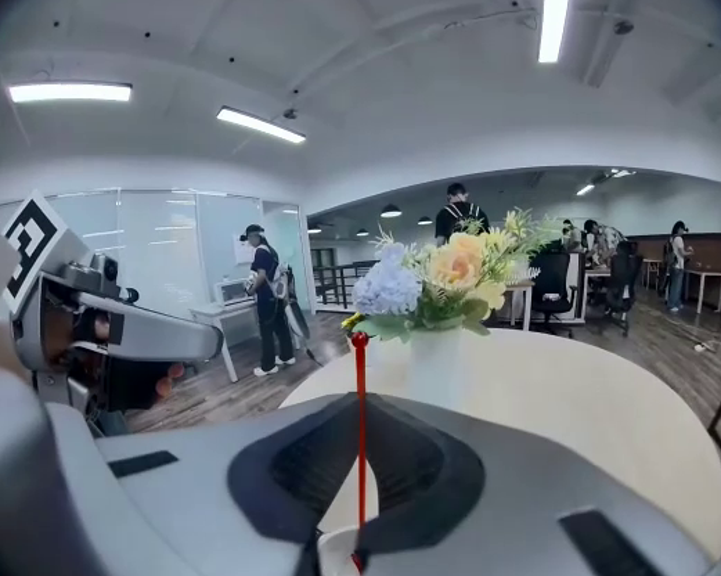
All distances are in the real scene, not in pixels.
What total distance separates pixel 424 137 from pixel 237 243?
323.4 cm

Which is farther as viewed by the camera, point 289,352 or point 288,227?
point 288,227

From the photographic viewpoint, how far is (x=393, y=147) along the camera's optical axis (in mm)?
2850

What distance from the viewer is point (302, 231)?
3.919 meters

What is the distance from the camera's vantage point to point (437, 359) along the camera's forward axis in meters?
0.234

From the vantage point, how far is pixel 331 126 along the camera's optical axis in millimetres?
3036

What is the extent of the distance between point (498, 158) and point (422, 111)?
1.297m

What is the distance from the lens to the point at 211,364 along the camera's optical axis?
89.63 inches

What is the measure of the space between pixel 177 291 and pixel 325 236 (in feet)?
10.452

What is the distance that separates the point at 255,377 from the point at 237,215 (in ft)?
8.049

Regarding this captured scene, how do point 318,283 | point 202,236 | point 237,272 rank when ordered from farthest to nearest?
point 318,283, point 237,272, point 202,236

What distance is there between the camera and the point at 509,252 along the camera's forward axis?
190 millimetres

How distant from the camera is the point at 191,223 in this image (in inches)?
95.12

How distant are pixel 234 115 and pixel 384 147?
215.3 cm

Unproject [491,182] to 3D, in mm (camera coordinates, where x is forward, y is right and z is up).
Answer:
(3350, 2516, 2057)

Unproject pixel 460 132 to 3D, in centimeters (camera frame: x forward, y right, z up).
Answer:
(232.4, 136.1, 217.1)

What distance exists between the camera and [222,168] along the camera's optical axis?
267.9cm

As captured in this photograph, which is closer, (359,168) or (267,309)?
(267,309)

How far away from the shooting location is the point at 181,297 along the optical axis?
232.3cm

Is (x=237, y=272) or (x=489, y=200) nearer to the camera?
(x=237, y=272)

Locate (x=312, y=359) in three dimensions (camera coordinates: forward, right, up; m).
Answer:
(2.335, -0.569, -0.831)

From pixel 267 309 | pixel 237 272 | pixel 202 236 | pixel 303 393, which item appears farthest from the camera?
pixel 237 272

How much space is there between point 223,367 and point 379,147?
383.7 centimetres
